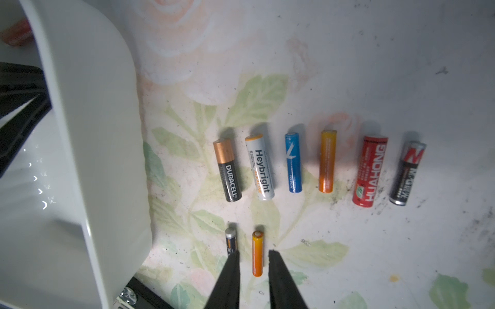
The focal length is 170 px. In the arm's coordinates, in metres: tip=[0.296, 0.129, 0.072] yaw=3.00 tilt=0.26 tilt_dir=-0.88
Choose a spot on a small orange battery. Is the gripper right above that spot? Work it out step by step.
Small orange battery: at (257, 240)
Where the gripper would land: (263, 199)
Gap right in the image ≈ -0.003 m
Gap up in the image ≈ -0.035 m
Image right, in the arm's axes = (cos(yaw), sin(yaw)) = (cos(3.00), sin(3.00)) = (-0.990, 0.141)
Image up, in the arm's axes = (-sin(yaw), cos(yaw)) = (-0.141, -0.990)
Move = gap right · image right + gap up · image up = -0.003 · (-0.990, 0.141) + (-0.035) · (-0.141, -0.990) = (0.008, 0.034) m
Target = tip + move = (0.296, 0.129) + (0.008, 0.034) = (0.304, 0.163) m
Distance to move = √(0.008² + 0.034²) = 0.035 m
Lined up (within 0.02 m)? 0.035 ≥ 0.02, so no
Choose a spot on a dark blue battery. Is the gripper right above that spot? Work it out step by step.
Dark blue battery: at (231, 238)
Where the gripper would land: (263, 199)
Gap right in the image ≈ -0.028 m
Gap up in the image ≈ -0.036 m
Image right, in the arm's axes = (cos(yaw), sin(yaw)) = (cos(3.00), sin(3.00)) = (-0.990, 0.141)
Image up, in the arm's axes = (-sin(yaw), cos(yaw)) = (-0.141, -0.990)
Move = gap right · image right + gap up · image up = -0.028 · (-0.990, 0.141) + (-0.036) · (-0.141, -0.990) = (0.033, 0.032) m
Target = tip + move = (0.296, 0.129) + (0.033, 0.032) = (0.329, 0.161) m
Distance to move = √(0.033² + 0.032²) = 0.046 m
Lined up (within 0.02 m)? 0.046 ≥ 0.02, so no
